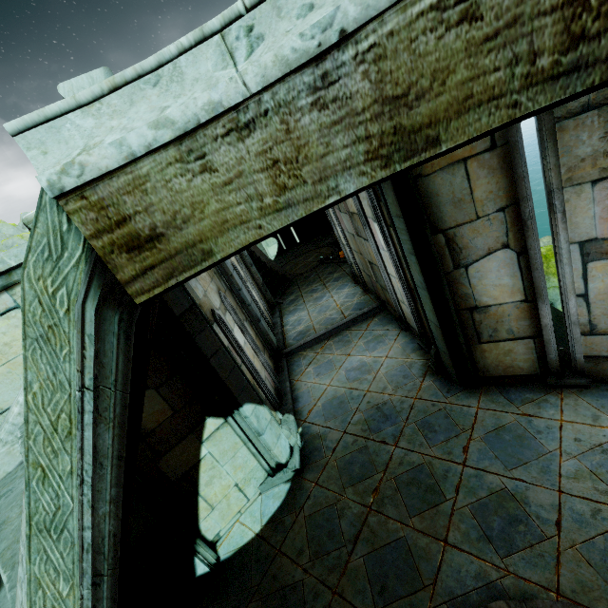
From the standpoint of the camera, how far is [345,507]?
409cm

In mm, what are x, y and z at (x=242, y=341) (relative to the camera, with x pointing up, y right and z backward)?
(-745, -1217, -6039)

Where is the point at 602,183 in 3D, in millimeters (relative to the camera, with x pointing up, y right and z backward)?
(1150, 2858, -2908)

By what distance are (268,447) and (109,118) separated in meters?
4.69

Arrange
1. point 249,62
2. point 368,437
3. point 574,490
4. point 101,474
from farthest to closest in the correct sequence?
point 368,437
point 574,490
point 101,474
point 249,62

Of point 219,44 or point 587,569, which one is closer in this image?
point 219,44

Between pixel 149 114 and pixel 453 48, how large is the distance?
3.10ft

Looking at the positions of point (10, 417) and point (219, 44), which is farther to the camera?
point (10, 417)

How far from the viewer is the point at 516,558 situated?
295 centimetres

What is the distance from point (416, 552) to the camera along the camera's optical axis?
3.34 meters

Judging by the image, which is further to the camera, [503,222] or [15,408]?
[503,222]

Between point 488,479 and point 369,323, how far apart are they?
447cm

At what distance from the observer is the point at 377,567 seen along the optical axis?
3379 mm

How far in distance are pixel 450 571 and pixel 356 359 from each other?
3947 millimetres

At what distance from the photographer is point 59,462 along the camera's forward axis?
47.1 inches

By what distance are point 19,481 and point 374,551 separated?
11.8 feet

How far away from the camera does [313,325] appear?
9047 millimetres

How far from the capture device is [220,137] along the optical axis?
1.02 meters

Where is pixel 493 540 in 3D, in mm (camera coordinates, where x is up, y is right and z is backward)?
(-2439, 1958, -3141)

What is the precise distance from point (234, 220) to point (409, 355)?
18.5 feet

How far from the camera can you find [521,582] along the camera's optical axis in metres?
2.80

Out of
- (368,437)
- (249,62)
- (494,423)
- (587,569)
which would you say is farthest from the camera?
(368,437)

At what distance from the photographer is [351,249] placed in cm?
874
